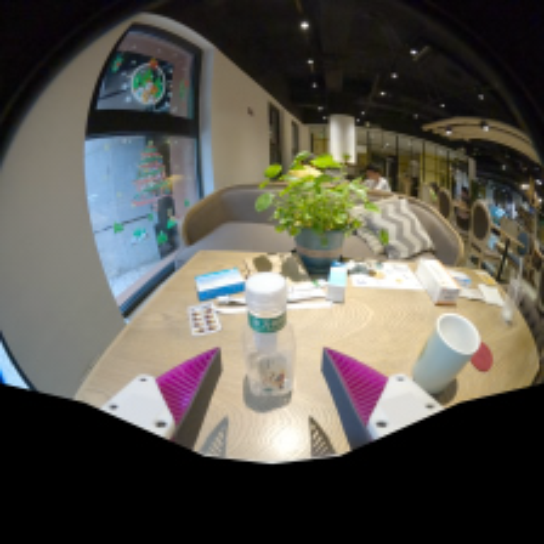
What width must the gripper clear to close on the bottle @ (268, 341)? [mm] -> 50 mm.
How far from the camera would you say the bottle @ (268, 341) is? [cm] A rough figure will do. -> 20 cm.
